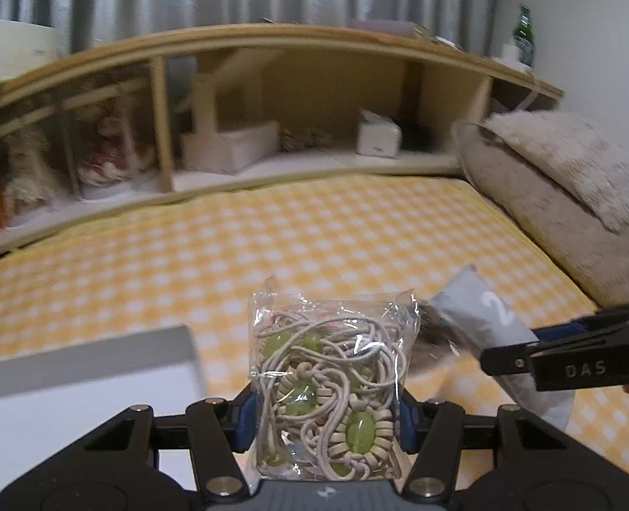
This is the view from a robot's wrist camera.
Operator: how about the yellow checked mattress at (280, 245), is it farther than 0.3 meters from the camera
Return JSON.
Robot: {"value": true}
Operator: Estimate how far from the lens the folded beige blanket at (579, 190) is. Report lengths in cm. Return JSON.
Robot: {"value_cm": 52.2}
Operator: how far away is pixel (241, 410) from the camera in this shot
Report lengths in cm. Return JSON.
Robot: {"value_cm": 10.3}
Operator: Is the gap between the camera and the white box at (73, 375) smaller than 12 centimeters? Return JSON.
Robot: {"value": false}
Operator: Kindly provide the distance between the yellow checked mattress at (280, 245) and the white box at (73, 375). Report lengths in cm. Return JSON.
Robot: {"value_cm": 32.6}
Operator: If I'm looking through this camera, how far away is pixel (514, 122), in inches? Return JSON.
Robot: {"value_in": 24.8}
